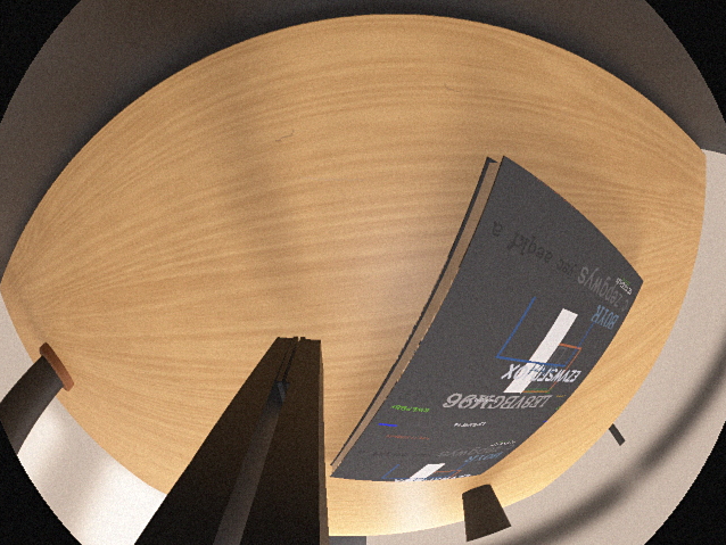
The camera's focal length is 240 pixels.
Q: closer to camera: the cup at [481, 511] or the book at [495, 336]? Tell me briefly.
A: the book
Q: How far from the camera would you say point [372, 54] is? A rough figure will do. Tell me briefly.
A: About 6 centimeters.
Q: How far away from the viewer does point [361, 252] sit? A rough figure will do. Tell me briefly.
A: Approximately 9 centimeters.
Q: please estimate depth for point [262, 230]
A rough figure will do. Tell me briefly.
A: Roughly 9 centimeters.
